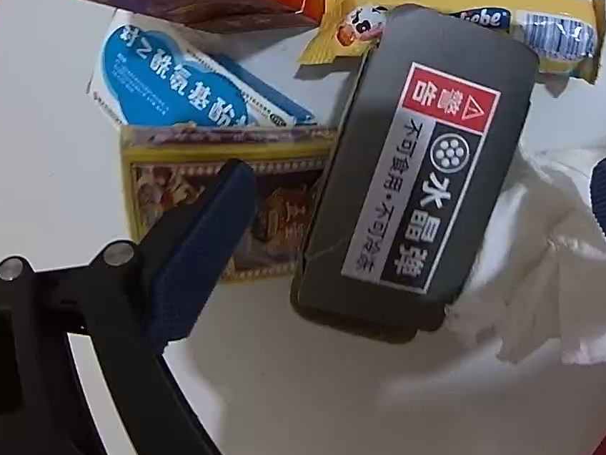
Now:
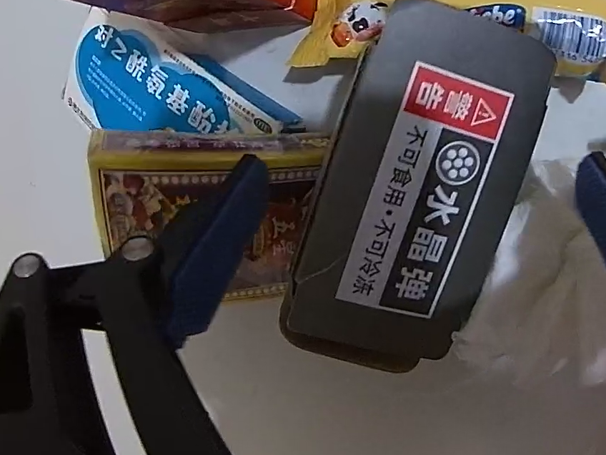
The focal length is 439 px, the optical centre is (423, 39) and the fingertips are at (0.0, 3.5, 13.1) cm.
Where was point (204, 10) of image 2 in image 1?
[220, 13]
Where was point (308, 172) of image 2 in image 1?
[318, 161]
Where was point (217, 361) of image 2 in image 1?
[229, 340]
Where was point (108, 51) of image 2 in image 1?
[133, 50]
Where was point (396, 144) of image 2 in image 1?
[395, 136]
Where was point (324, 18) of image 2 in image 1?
[331, 20]
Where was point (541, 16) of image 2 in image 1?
[524, 18]
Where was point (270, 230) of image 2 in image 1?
[283, 213]
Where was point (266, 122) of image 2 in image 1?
[281, 117]
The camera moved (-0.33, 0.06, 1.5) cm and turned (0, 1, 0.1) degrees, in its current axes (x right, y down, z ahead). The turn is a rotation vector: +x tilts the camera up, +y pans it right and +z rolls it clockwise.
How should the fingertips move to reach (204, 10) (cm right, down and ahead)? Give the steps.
In image 1: (220, 13)
Lens distortion: too large to triangulate
Estimated depth ≈ 12.5 cm
Right of the camera ≈ -6.9 cm
Down from the camera ≈ -0.9 cm
From the fingertips = (right, down, depth) − fingertips = (-6.9, -0.9, 12.5) − (0.0, 3.5, 13.1) = (-6.9, -4.4, -0.6) cm
Would the fingertips close on that exact spot? no
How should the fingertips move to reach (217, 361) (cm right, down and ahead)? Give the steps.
In image 1: (229, 340)
Lens distortion: too large to triangulate
Estimated depth ≈ 14.6 cm
Right of the camera ≈ -9.5 cm
Down from the camera ≈ 14.9 cm
From the fingertips = (right, down, depth) − fingertips = (-9.5, 14.9, 14.6) − (0.0, 3.5, 13.1) = (-9.5, 11.4, 1.5) cm
Would the fingertips close on that exact spot? no
